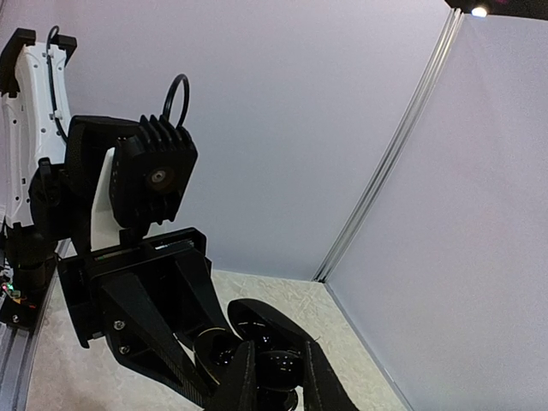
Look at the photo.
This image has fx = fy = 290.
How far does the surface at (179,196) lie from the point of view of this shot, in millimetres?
140 millimetres.
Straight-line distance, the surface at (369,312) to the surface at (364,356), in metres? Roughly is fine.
0.13 metres.
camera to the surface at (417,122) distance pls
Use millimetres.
727 millimetres.
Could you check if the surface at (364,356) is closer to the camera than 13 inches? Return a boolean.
False
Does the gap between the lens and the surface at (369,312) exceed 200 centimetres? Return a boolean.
False
